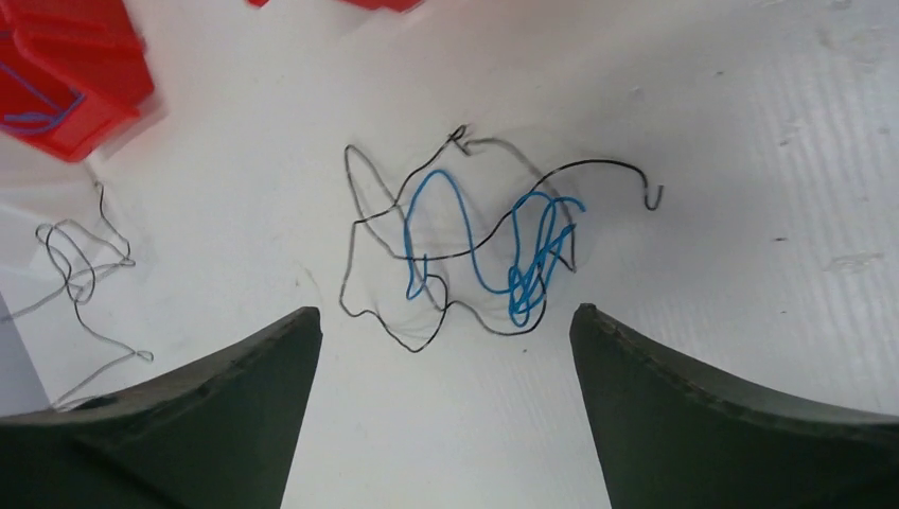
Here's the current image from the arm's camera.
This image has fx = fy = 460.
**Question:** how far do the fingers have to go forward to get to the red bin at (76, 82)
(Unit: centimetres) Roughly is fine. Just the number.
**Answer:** 21

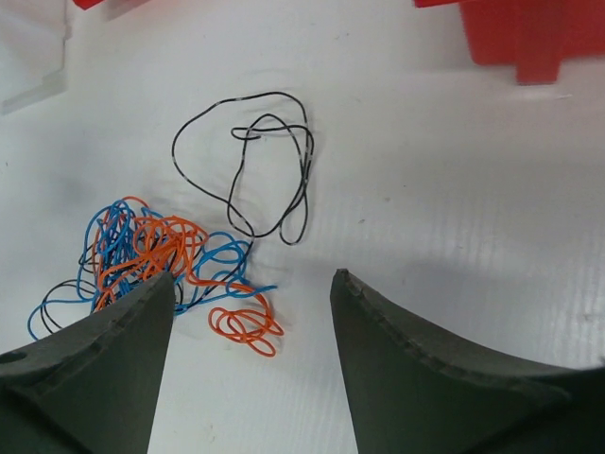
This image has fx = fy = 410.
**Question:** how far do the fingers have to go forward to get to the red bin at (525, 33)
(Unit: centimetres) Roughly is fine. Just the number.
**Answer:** 5

